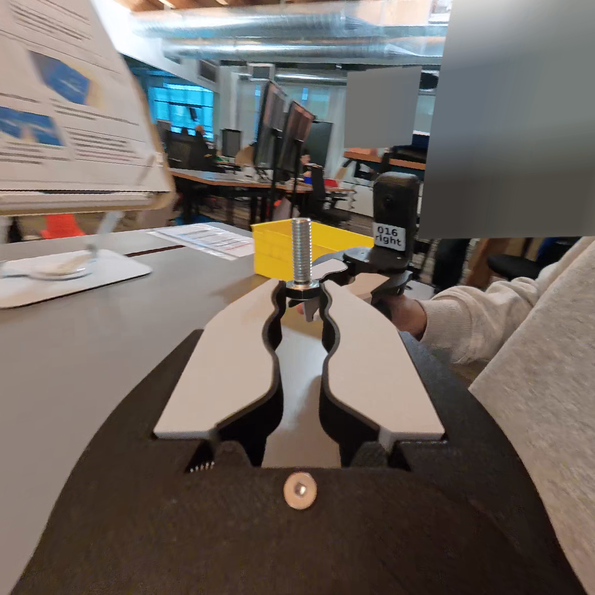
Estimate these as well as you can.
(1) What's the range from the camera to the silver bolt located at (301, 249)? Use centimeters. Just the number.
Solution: 12.8
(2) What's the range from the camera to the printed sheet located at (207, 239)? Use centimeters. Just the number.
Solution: 79.8
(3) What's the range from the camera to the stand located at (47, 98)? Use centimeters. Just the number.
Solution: 36.8
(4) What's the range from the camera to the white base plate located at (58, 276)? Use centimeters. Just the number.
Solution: 44.8
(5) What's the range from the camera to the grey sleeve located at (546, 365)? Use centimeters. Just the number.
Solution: 22.9
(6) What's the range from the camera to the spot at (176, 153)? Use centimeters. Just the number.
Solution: 333.0
